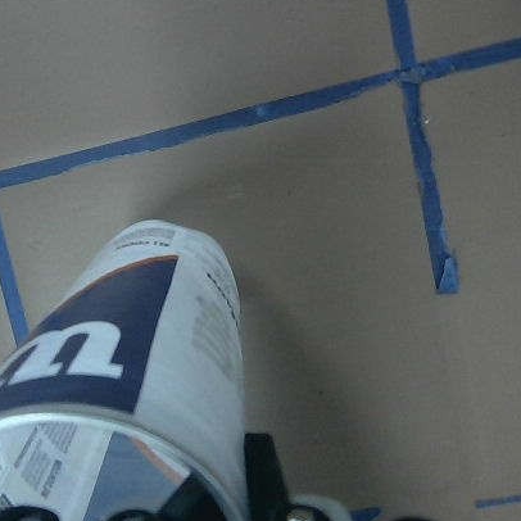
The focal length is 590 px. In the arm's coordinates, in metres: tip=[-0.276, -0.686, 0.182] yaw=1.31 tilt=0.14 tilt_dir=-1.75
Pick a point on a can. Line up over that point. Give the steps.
Can: at (116, 402)
Where the gripper would land: (252, 322)
Offset right in the image ≈ -0.024 m
Offset up in the image ≈ 0.030 m (as if seen from straight overhead; perspective puts the point's pixel below the landing spot)
Image right, in the arm's axes = (cos(yaw), sin(yaw)) = (cos(1.31), sin(1.31)) = (0.258, 0.966)
Image up, in the arm's axes = (-sin(yaw), cos(yaw)) = (-0.966, 0.258)
Move = offset right × image right + offset up × image up = -0.024 × (0.258, 0.966) + 0.030 × (-0.966, 0.258) = (-0.035, -0.015) m
Goal = tip + move = (-0.276, -0.686) + (-0.035, -0.015) = (-0.311, -0.701) m
Length of the move = √((-0.035)² + (-0.015)²) = 0.038 m
Already lined up (within 0.02 m)? 0.038 ≥ 0.02, so no
